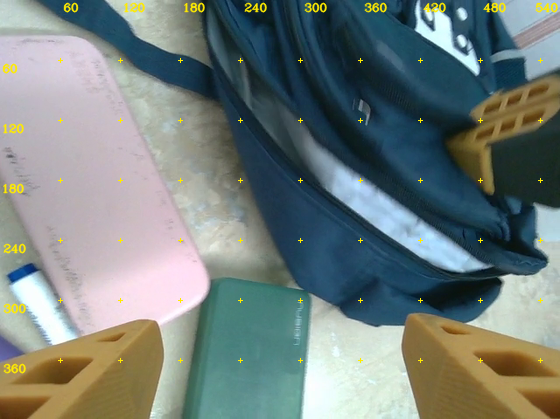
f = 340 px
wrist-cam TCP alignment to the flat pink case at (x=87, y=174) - Left 9.6 centimetres, then up 1.2 centimetres
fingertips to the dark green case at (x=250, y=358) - Left 1.7 centimetres, then down 9.4 centimetres, then forward 7.0 centimetres
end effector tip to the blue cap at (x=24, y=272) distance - 14.2 centimetres
